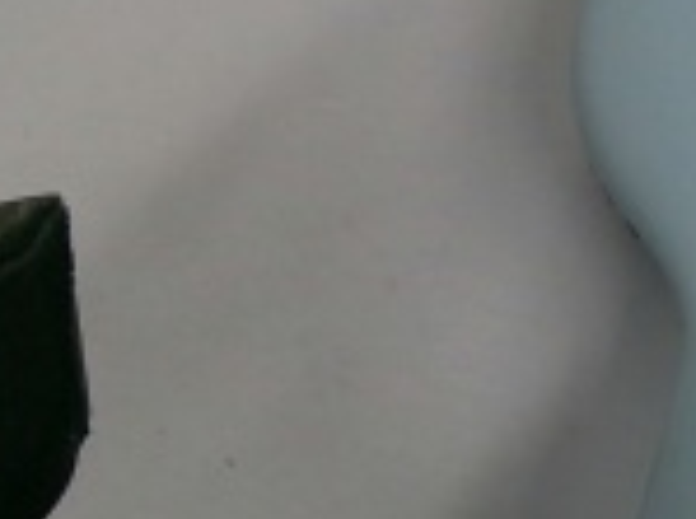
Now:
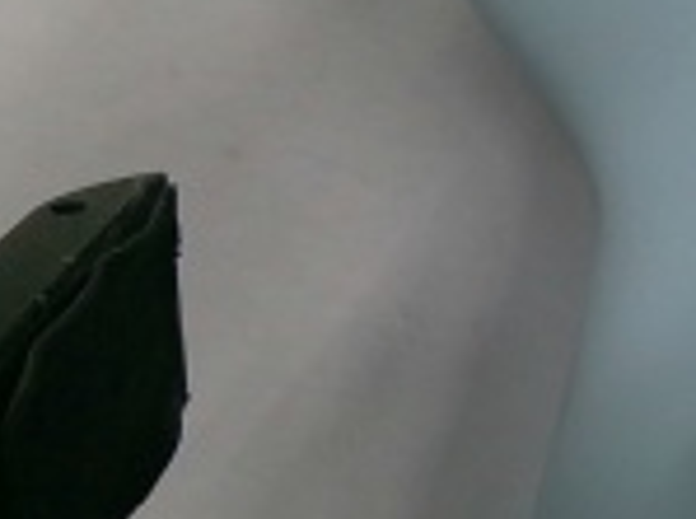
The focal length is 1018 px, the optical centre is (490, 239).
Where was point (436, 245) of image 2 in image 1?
[543, 368]
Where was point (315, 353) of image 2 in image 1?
[441, 448]
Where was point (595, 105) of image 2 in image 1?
[686, 255]
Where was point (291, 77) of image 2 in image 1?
[437, 231]
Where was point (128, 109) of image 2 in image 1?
[309, 248]
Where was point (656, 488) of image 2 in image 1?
out of view
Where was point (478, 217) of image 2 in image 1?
[577, 348]
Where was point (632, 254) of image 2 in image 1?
out of view
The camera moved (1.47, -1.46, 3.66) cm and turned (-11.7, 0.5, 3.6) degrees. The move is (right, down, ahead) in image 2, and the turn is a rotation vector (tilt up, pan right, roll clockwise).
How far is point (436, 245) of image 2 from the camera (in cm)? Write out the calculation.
Match in image 1: (543, 368)
Lens distortion: small
Without the rotation = (543, 368) rotated by (11.7, -0.5, -3.6) degrees = (535, 156)
Shift in x = 535 - 436 = 99 px
Pixels from centre = 535 - 490 = 45 px
Depth = (focal length * move right - pixels from centre * move ahead) / shift = (1018 * 1.47 - 45 * 3.66) / 99 = (1496.46 - 164.7) / 99 = 1331.76 / 99 = 13.5 cm
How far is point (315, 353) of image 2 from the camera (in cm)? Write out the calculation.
Match in image 1: (441, 448)
Lens distortion: small
Without the rotation = (441, 448) rotated by (11.7, -0.5, -3.6) degrees = (440, 240)
Shift in x = 440 - 315 = 125 px
Pixels from centre = 440 - 490 = -50 px
Depth = (focal length * move right - pixels from centre * move ahead) / shift = (1018 * 1.47 - (-50) * 3.66) / 125 = (1496.46 - (-183)) / 125 = 1679.46 / 125 = 13.4 cm
